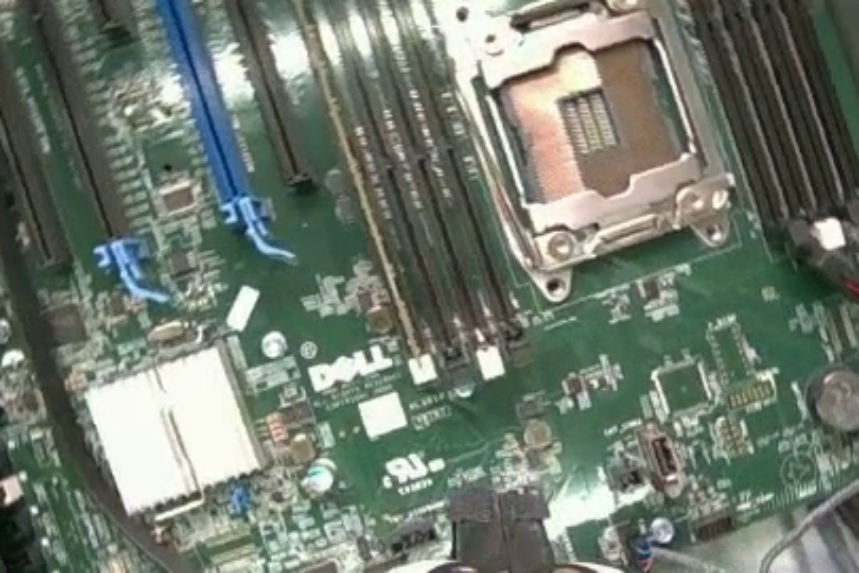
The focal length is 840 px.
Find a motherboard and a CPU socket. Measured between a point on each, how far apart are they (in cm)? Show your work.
Motherboard: pixel (410, 149), depth: about 27.0 cm
CPU socket: pixel (580, 94), depth: about 27.5 cm
Offset across the image: about 5.9 cm
Depth offset = 27.5 - 27.0 = 0.5 cm
Distance = sqrt(offset across the image^2 + depth offset^2) = sqrt(5.9^2 + 0.5^2) = 5.9 cm
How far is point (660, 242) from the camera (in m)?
0.28
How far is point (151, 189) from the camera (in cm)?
27.1
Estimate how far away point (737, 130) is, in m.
0.28
